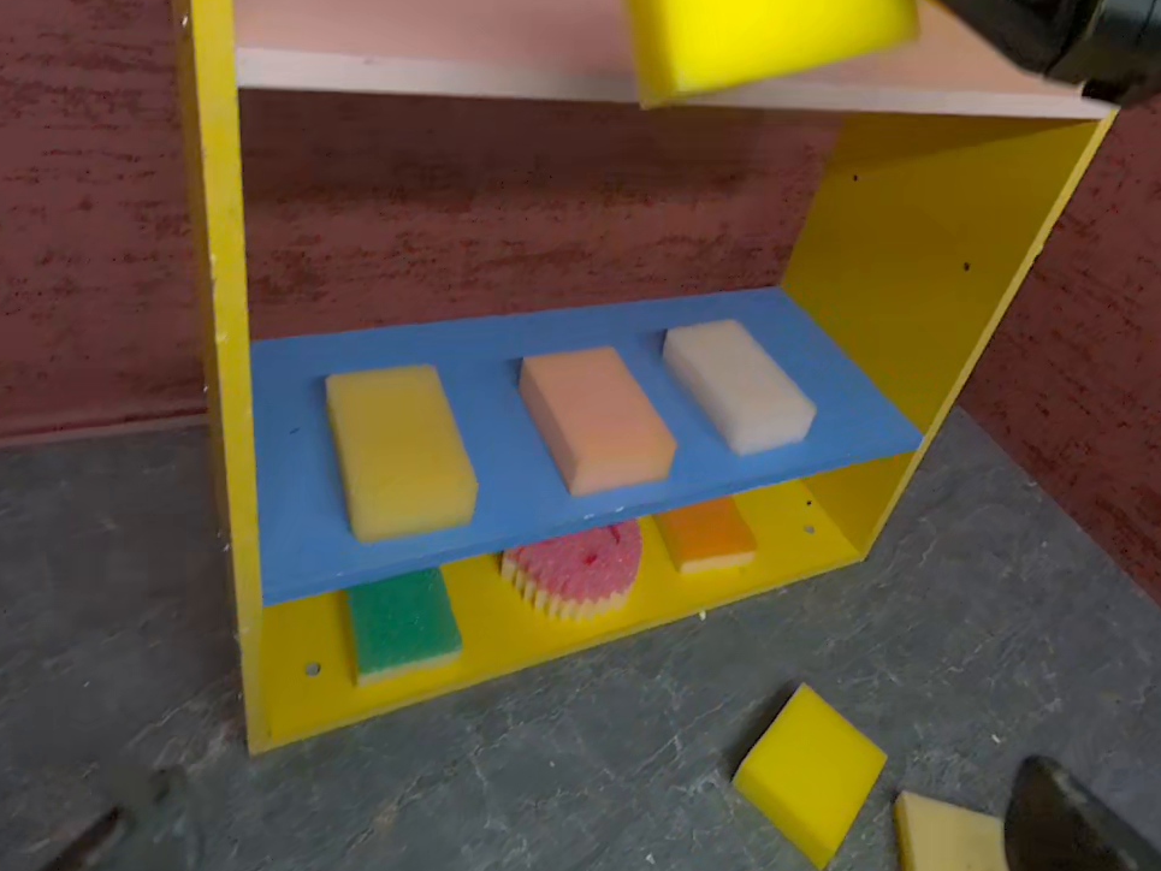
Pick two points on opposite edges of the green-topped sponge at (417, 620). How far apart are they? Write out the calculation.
Physical span ≈ 6.7 cm
Edges: (352, 637), (453, 611)
Apparent span = √((453 − 352)² + (637 − 611)²) = 104 px
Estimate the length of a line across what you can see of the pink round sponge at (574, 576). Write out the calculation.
Physical span ≈ 9.1 cm
Edges: (520, 591), (640, 560)
Apparent span = √((640 − 520)² + (591 − 560)²) = 124 px
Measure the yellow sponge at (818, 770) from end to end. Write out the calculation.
Physical span ≈ 8.5 cm
Edges: (772, 822), (855, 729)
Apparent span = √((855 − 772)² + (822 − 729)²) = 125 px
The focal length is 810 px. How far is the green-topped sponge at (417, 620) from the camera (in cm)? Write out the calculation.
Depth = focal length × physical span / apparent span = 810 × 6.7 / 104 = 52.2 cm
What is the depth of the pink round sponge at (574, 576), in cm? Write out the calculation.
Depth = focal length × physical span / apparent span = 810 × 9.1 / 124 = 59.4 cm
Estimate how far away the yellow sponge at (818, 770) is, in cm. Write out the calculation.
Depth = focal length × physical span / apparent span = 810 × 8.5 / 125 = 55.1 cm
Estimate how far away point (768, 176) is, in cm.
83.0
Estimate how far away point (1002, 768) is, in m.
0.597
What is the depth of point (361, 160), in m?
0.643
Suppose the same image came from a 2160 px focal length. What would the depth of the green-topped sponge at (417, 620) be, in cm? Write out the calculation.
Depth = focal length × physical span / apparent span = 2160 × 6.7 / 104 = 139.2 cm
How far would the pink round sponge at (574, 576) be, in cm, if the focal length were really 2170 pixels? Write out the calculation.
Depth = focal length × physical span / apparent span = 2170 × 9.1 / 124 = 159.2 cm
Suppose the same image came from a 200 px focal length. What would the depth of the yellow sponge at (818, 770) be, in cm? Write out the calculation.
Depth = focal length × physical span / apparent span = 200 × 8.5 / 125 = 13.6 cm
